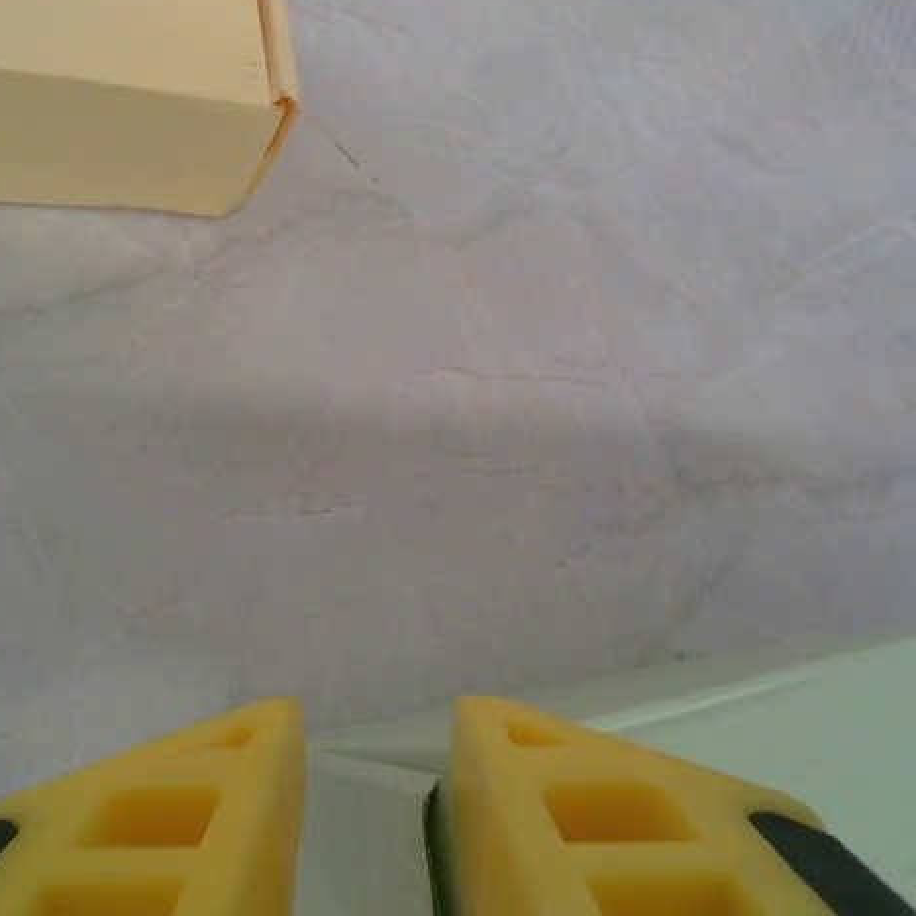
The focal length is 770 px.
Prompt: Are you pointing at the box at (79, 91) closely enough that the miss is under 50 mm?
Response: Nope.

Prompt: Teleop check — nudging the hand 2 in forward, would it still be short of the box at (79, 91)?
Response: Yep.

